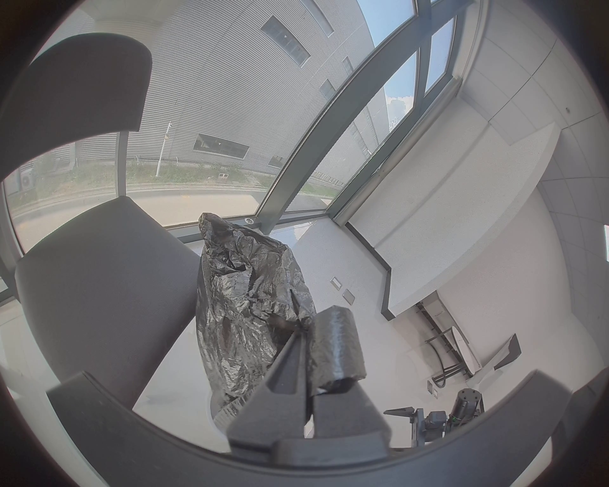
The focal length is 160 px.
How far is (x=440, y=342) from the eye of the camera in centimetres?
188.8

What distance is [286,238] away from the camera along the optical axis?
1.428 metres

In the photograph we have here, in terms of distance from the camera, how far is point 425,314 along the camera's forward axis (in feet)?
7.051

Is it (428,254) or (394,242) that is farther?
(394,242)

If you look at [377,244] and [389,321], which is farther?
[377,244]

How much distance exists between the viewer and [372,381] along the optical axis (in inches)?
34.09

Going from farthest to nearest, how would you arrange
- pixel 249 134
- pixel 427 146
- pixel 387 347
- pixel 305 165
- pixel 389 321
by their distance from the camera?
pixel 427 146, pixel 389 321, pixel 387 347, pixel 305 165, pixel 249 134

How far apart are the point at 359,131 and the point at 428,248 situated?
1724mm

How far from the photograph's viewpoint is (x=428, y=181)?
1.957 m

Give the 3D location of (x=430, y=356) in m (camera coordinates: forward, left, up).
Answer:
(1.564, -1.679, -1.498)

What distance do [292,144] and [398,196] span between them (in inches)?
78.89

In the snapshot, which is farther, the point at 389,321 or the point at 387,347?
the point at 389,321

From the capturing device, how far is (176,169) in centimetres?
53.4

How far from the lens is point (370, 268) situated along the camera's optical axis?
219.6 centimetres

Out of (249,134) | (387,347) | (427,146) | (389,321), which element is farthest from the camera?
(427,146)

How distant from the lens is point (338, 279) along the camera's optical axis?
1491mm

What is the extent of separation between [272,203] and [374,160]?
1731 mm

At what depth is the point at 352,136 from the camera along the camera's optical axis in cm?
131.4

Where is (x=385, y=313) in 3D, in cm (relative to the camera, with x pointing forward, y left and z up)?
(152.1, -83.8, -71.6)

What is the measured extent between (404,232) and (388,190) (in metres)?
0.691

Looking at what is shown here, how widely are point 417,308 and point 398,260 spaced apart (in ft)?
2.901

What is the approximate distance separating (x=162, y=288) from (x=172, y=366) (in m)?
0.453

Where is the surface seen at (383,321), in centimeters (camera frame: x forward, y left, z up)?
(147.2, -80.3, -78.0)
